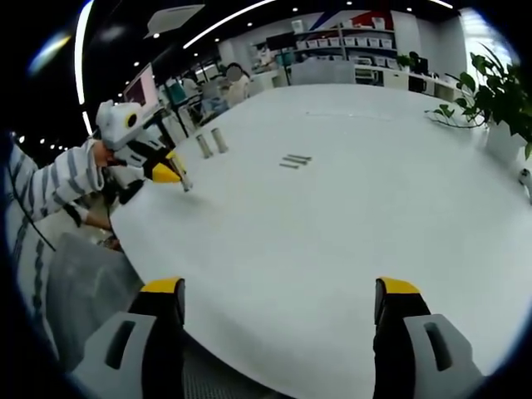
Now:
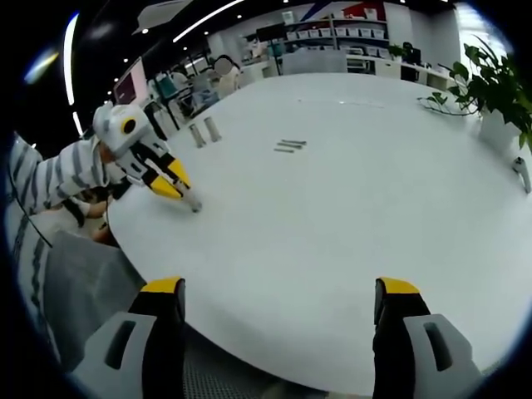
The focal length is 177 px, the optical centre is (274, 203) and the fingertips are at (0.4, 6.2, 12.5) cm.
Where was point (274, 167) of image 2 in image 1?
[279, 182]
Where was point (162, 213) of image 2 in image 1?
[166, 220]
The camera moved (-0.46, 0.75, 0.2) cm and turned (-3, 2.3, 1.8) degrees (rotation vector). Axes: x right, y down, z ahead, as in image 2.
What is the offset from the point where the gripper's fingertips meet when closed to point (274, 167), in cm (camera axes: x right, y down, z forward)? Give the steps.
Same point in image 1: (279, 182)
Lens distortion: small
Without the rotation = (279, 182) rotated by (3, -2.3, -1.8) degrees = (271, 173)
Shift in y = 173 − 167 = 6 px, too small to triangulate
Depth ≈ 27.9 cm
Right of the camera = (x − centre x) × depth ÷ focal length = (274 − 274) × 27.9 ÷ 177 = 0.0 cm
Down from the camera = (y − centre y) × depth ÷ focal length = (167 − 203) × 27.9 ÷ 177 = -5.7 cm
From the fingertips = (right, down, depth) − fingertips = (0.0, -5.7, 27.9) − (0.4, 6.2, 12.5) = (-0.4, -11.9, 15.4) cm
Is that point where the fingertips would close? no
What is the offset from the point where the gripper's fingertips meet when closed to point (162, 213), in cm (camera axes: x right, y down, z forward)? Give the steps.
Same point in image 1: (166, 220)
Lens distortion: too large to triangulate
Depth ≈ 27.8 cm
Right of the camera ≈ -20.7 cm
Down from the camera ≈ 1.8 cm
From the fingertips = (right, down, depth) − fingertips = (-20.7, 1.8, 27.8) − (0.4, 6.2, 12.5) = (-21.1, -4.4, 15.3) cm
Is that point where the fingertips would close? no
